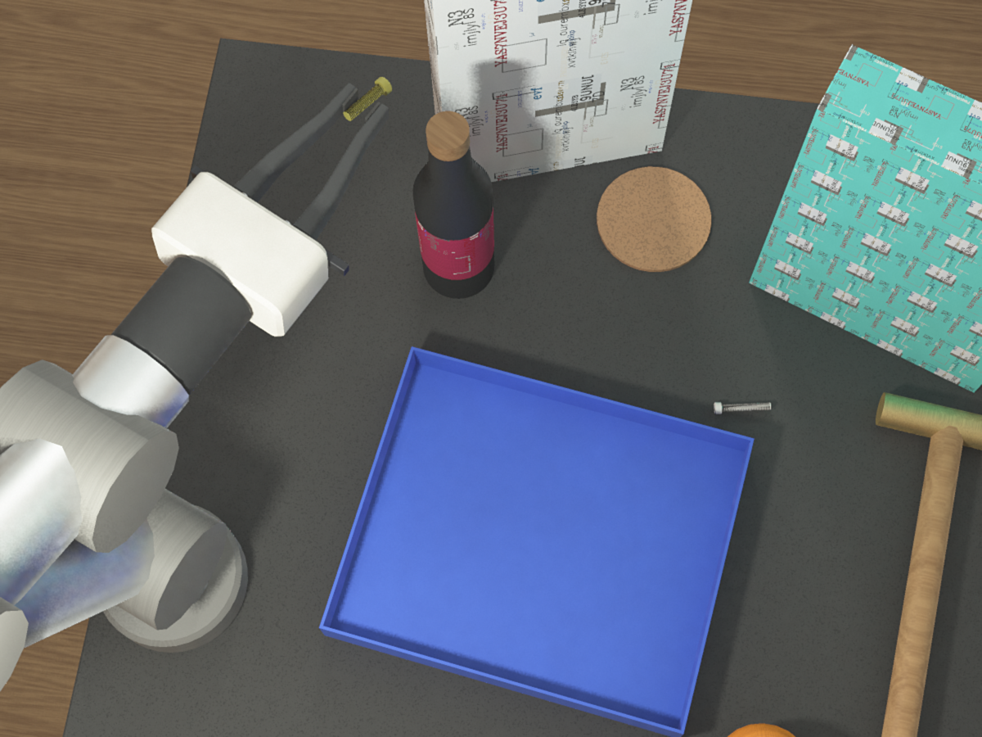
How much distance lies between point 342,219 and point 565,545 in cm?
33.7

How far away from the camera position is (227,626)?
111.6cm

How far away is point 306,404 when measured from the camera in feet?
3.883

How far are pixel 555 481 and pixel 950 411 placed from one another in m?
0.316

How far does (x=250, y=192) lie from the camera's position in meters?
0.955

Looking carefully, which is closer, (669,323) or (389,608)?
(389,608)

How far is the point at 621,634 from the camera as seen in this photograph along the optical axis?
1.115 m

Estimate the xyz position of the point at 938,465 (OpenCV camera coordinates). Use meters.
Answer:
(0.348, 0.075, 1.135)

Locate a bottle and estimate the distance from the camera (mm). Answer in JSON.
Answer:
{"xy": [454, 211], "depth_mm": 1071}

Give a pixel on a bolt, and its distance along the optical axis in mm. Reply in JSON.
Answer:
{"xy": [740, 407], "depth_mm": 1171}

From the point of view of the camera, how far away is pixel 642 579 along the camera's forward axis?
112.9 cm

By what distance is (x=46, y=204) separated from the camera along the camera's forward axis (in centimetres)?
198.7

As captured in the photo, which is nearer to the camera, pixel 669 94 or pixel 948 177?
pixel 948 177

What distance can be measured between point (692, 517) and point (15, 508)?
540mm

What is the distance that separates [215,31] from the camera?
6.811 feet

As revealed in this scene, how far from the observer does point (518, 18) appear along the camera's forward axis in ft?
3.355

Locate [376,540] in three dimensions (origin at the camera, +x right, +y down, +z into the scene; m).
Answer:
(-0.090, 0.134, 1.142)

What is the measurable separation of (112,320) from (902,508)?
1.148 m

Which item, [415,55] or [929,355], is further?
[415,55]
